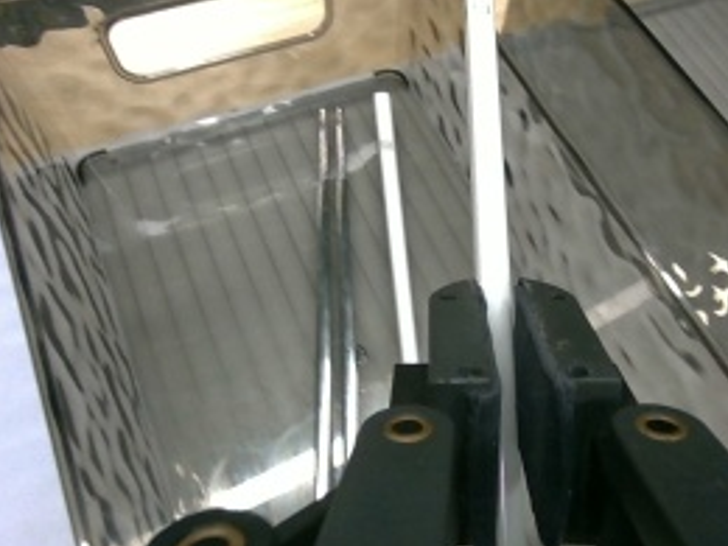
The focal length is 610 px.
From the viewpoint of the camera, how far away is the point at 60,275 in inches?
7.44

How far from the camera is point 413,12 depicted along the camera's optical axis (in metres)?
0.257

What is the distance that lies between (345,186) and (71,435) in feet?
0.488

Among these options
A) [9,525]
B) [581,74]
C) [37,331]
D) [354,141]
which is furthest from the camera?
[354,141]

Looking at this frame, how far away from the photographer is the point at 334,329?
23.1cm

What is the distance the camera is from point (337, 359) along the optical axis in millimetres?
225

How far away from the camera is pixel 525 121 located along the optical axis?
0.198 meters

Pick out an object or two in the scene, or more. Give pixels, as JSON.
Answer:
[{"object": "white chopstick", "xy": [485, 163]}]

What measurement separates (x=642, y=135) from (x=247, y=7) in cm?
15.8

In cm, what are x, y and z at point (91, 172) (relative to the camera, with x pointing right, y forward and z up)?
(-11.1, 26.8, 4.1)

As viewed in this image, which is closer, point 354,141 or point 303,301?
point 303,301

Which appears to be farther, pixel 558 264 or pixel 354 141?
pixel 354 141

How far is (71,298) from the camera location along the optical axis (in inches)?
7.56

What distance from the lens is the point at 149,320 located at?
23.5 centimetres

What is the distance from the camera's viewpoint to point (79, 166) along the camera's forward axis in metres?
0.268

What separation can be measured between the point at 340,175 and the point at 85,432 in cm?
14.6

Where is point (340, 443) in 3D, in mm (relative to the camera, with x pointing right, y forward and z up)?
(-8, 211, -59)

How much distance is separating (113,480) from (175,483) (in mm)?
49
